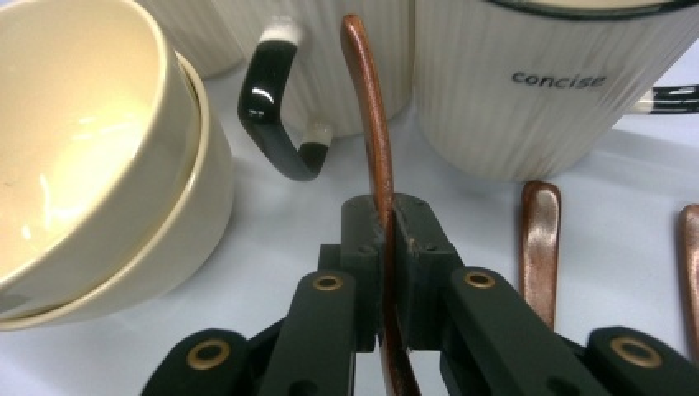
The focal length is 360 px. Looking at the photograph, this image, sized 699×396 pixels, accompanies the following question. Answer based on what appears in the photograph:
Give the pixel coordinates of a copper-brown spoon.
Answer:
(368, 116)

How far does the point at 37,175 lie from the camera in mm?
160

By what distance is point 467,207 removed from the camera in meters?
0.167

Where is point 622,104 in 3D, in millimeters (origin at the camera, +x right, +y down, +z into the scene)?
(87, -30, 114)

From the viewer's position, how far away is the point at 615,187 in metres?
0.159

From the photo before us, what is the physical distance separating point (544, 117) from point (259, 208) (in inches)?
5.19

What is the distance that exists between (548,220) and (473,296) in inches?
4.23

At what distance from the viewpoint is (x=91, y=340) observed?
6.64 inches

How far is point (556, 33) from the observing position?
0.086 meters

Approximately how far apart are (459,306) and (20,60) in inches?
7.47

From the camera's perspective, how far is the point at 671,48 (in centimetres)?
9.2

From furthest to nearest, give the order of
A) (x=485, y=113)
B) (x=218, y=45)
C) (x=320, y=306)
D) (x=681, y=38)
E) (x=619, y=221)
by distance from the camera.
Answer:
(x=218, y=45), (x=619, y=221), (x=485, y=113), (x=681, y=38), (x=320, y=306)

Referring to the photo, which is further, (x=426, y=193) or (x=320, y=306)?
(x=426, y=193)

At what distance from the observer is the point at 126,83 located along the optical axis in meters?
0.155

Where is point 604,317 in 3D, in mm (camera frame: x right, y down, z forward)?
(101, 47, 141)

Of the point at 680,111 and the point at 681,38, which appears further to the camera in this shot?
the point at 680,111

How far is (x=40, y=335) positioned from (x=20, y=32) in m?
0.138

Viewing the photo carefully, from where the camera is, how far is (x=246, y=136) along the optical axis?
0.201m
